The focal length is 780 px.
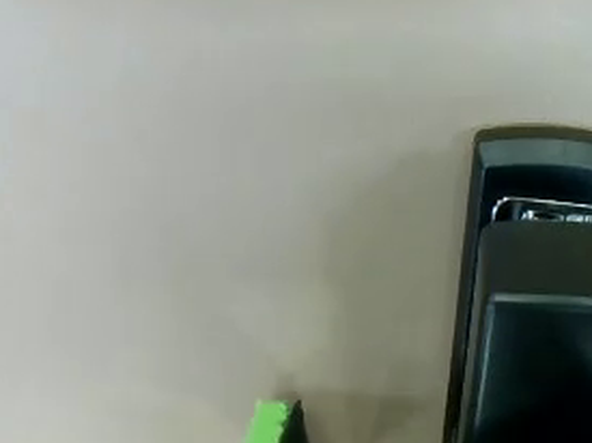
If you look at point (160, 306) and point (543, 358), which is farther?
point (160, 306)

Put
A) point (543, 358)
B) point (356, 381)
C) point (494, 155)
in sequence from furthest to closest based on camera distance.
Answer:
point (356, 381), point (494, 155), point (543, 358)

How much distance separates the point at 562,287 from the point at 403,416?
0.067 metres

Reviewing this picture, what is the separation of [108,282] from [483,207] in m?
0.078

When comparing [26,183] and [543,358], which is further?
[26,183]

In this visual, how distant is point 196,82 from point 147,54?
0.011 m

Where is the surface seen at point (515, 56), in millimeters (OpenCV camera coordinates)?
(37, -28, 126)

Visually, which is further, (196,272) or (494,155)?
(196,272)

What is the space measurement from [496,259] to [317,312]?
5.5cm

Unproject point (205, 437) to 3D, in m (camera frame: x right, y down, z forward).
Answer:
(-0.020, 0.046, 0.162)

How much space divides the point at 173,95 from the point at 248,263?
0.034 m

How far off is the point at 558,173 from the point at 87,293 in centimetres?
9.7

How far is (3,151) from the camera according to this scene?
0.154m

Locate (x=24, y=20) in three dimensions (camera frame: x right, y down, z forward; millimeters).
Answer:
(-55, -39, 145)

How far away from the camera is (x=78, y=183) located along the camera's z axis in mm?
152

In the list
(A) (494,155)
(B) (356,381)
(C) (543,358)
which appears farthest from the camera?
(B) (356,381)

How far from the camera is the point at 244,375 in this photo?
0.155m

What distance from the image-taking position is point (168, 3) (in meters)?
0.137

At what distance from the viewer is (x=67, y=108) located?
14.8 cm

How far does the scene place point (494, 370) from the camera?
95 mm

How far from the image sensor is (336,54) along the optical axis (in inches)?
5.24

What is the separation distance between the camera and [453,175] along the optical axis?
134 mm

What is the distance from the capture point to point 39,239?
0.157 m
